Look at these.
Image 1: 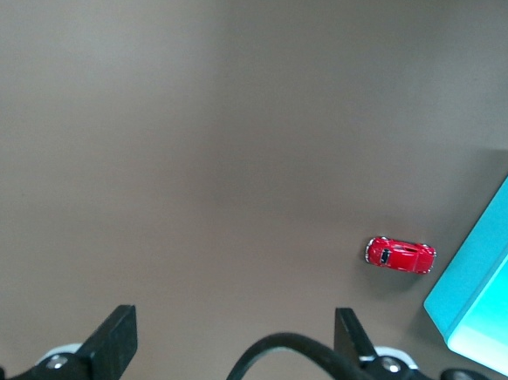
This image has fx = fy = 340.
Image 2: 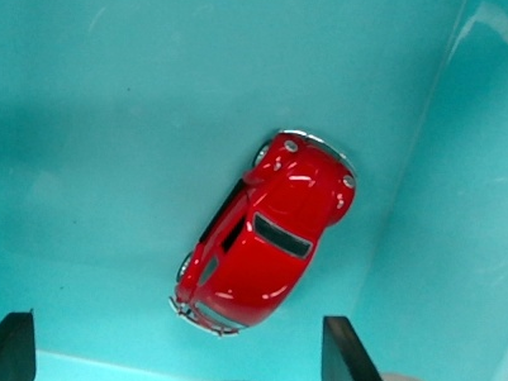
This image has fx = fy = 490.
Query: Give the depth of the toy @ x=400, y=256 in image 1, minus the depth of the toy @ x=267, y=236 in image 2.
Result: 228mm
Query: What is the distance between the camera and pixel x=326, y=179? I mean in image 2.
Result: Approx. 223mm
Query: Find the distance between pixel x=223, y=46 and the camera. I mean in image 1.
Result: Approx. 415mm
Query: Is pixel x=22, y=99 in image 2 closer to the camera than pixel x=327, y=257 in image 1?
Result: Yes
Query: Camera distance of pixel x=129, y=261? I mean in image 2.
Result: Approx. 259mm
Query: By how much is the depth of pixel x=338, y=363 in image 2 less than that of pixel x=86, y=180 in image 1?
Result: 332mm
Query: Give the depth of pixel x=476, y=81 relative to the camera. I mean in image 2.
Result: Approx. 201mm
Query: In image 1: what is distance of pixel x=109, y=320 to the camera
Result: Approx. 133mm
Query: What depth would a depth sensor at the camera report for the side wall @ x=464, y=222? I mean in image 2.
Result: Approx. 198mm
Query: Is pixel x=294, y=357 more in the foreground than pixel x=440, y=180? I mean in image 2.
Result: No
